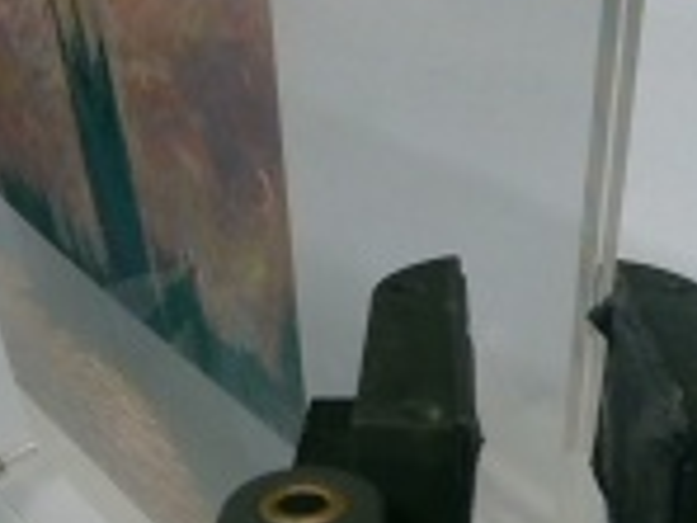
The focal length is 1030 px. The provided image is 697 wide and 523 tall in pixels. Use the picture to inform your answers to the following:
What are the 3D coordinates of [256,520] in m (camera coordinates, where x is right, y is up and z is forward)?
(-0.006, -0.017, 0.068)

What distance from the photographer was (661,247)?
1.219 feet

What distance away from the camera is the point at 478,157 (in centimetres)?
9.5

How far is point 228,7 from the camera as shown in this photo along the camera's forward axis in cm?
13.2

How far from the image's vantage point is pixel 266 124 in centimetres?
13.6

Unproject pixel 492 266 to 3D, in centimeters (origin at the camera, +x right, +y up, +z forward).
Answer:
(1.4, 0.0, 9.7)

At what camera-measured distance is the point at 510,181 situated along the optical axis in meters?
0.093

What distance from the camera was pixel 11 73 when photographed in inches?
8.01

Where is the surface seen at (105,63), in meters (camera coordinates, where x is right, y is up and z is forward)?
(-0.039, 0.032, 0.173)

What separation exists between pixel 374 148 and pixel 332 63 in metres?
0.011

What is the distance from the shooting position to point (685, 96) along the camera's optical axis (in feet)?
1.428

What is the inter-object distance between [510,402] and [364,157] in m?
0.033

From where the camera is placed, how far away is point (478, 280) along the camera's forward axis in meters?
0.099

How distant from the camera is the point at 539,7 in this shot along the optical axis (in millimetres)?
85
